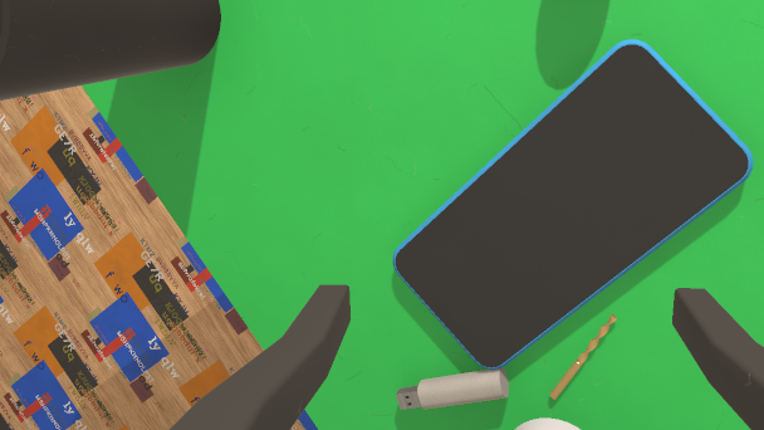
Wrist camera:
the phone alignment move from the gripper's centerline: Right by 30 millimeters; up by 5 millimeters.
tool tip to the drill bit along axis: 77 millimeters.
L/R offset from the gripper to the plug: Left by 19 millimeters.
